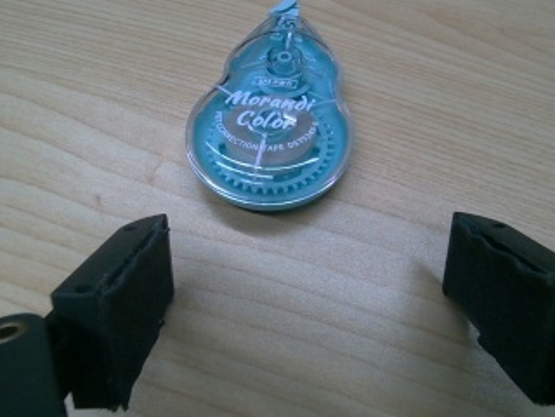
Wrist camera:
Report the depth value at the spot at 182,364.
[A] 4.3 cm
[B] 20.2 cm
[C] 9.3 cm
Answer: [C]
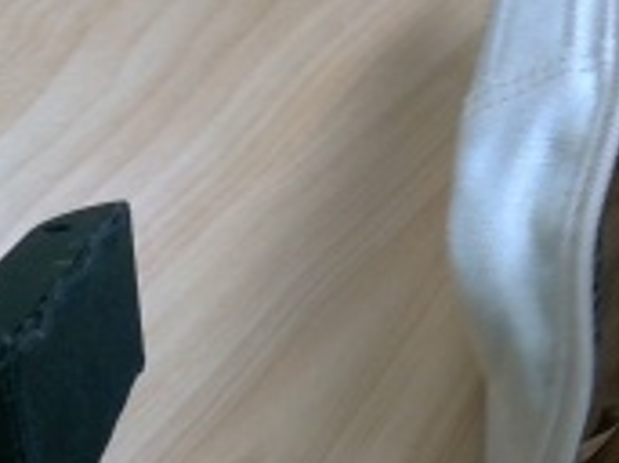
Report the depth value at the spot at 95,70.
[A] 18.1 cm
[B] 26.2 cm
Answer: [B]
